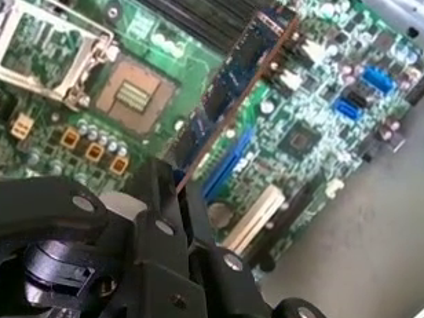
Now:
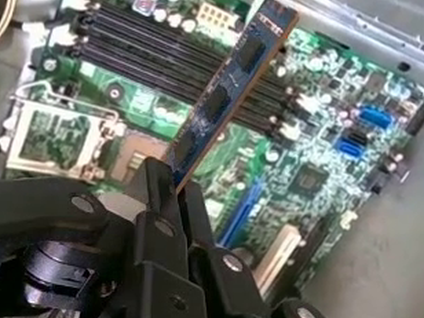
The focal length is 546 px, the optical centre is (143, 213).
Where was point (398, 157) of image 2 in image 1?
[394, 126]
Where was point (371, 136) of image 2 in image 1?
[369, 101]
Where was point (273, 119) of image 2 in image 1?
[274, 65]
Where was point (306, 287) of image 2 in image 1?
[281, 256]
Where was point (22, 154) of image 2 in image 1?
[4, 64]
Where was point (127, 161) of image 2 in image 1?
[115, 91]
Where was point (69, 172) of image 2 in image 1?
[52, 92]
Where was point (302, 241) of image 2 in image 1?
[284, 204]
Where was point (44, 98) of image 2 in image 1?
[37, 3]
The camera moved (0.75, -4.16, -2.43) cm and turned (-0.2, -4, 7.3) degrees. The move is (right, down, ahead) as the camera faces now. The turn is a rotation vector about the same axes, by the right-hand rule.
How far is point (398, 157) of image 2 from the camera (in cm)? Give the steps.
Same point in image 1: (394, 126)
Lens distortion: small
Without the rotation = (394, 126) rotated by (0.2, 4, -7.3) degrees = (428, 86)
Parallax in y = 86 - 157 = -71 px
Pixels from centre = 86 - 213 = -127 px
Depth = (focal length * move down - pixels from centre * move ahead) / parallax = (546 * (-4.16) - (-127) * (-2.43)) / (-71) = (-2271.36 - 308.61) / (-71) = -2579.97 / (-71) = 36.3 cm
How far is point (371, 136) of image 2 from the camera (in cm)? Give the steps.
Same point in image 1: (369, 101)
Lens distortion: small
Without the rotation = (369, 101) rotated by (0.2, 4, -7.3) degrees = (398, 64)
Parallax in y = 64 - 136 = -72 px
Pixels from centre = 64 - 213 = -149 px
Depth = (focal length * move down - pixels from centre * move ahead) / parallax = (546 * (-4.16) - (-149) * (-2.43)) / (-72) = (-2271.36 - 362.07) / (-72) = -2633.43 / (-72) = 36.6 cm
